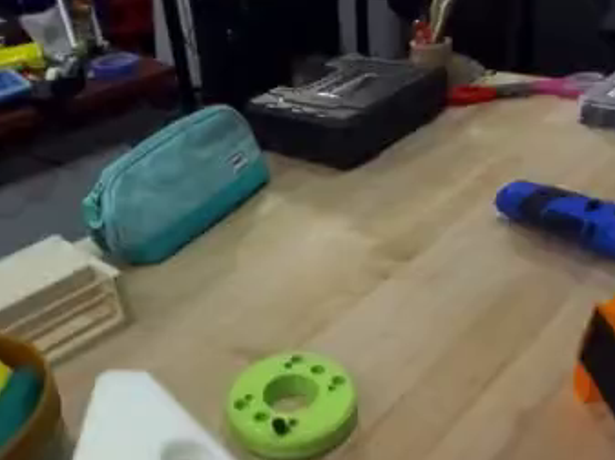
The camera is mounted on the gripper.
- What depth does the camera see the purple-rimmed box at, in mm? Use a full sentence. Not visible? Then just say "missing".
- missing
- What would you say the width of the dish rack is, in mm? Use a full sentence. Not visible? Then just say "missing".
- missing
- Find the bright green disc. Give the pixel, then the depth in mm. Not visible? Then just say "missing".
- 291,404, 464 millimetres
